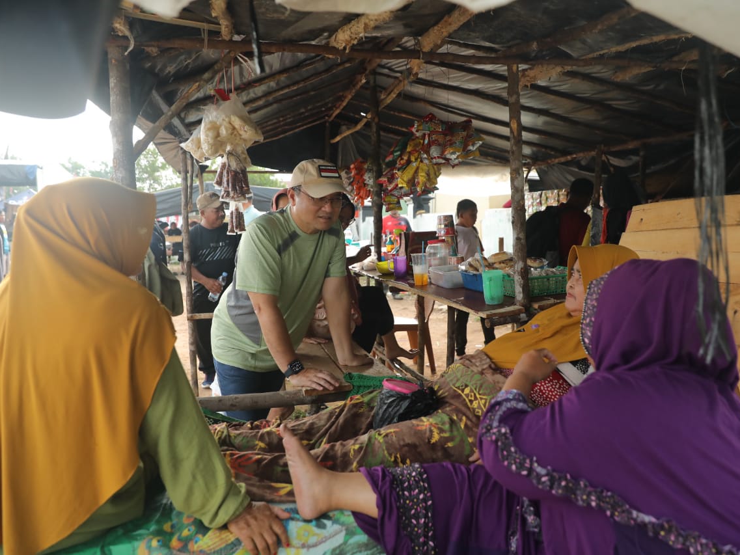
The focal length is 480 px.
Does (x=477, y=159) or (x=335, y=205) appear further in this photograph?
(x=477, y=159)

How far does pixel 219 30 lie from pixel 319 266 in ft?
4.57

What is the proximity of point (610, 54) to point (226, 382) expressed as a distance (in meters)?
3.35

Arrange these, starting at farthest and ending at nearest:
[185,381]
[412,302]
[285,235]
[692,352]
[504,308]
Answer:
[412,302] > [504,308] > [285,235] > [185,381] > [692,352]

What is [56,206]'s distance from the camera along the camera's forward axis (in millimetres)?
1303

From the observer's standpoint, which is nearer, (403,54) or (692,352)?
(692,352)

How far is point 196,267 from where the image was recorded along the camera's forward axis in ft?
17.9

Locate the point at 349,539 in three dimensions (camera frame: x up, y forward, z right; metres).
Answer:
(-0.81, 1.47, -0.06)

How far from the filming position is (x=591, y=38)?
278 centimetres

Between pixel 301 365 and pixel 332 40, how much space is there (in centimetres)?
183

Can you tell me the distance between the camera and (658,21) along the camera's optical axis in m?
2.45

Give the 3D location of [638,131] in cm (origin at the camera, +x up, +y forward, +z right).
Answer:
(170, 550, 313)

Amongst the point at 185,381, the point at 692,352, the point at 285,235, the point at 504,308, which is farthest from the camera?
the point at 504,308

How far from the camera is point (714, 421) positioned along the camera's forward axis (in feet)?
3.57

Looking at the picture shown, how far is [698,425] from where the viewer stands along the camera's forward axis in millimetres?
1079

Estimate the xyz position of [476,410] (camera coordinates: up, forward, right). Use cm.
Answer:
(-59, 209, 47)

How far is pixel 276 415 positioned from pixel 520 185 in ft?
7.65

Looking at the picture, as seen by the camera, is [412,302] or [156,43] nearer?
[156,43]

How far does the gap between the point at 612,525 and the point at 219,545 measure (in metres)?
1.07

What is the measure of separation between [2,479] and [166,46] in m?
2.12

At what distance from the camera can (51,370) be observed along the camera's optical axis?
1252 millimetres

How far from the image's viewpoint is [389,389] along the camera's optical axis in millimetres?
2227

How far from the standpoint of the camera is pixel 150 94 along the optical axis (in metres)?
3.14
